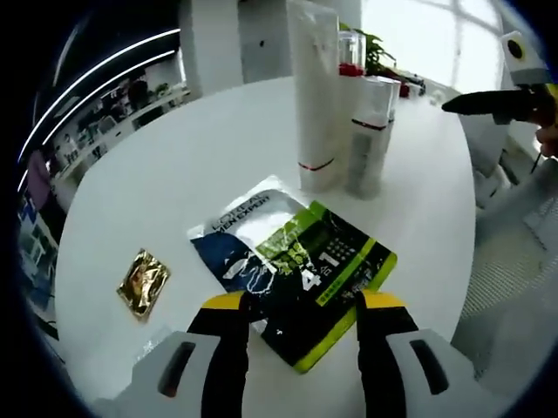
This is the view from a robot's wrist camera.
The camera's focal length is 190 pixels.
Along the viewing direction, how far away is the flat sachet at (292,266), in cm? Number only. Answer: 13.9
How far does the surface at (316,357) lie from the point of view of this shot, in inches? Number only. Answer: 3.7
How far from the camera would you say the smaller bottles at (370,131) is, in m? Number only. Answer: 0.130
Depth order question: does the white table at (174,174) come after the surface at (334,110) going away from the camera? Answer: Yes.
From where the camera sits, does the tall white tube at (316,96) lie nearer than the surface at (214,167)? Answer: Yes.
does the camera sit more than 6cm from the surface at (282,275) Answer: Yes.
